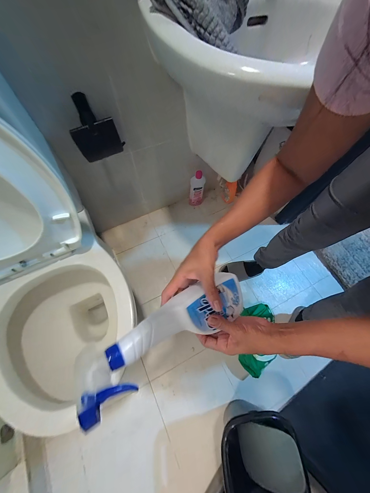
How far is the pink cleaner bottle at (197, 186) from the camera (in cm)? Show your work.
Edge pixels: (198, 170), (195, 206)
True size ≈ 20.0 cm
Apparent size = √((198 − 195)² + (206 − 170)²) = 36 px
Focal length ≈ 180 px
Depth = focal length × true size / apparent size = 180 × 20.0 / 36 = 100.0 cm
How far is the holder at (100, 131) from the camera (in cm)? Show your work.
Edge pixels: (74, 93), (107, 157)
True size ≈ 21.8 cm
Apparent size = √((107 − 74)² + (157 − 93)²) = 72 px
Depth = focal length × true size / apparent size = 180 × 21.8 / 72 = 54.5 cm
